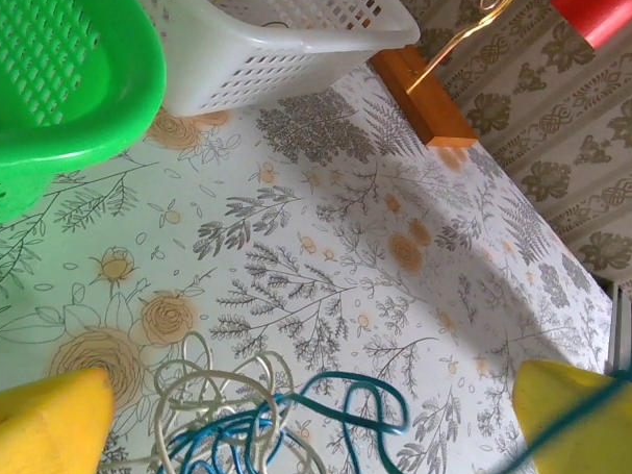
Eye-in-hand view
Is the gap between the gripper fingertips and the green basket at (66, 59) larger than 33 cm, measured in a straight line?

No.

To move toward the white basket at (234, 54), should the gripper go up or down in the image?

Up.

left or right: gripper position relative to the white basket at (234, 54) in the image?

Right.

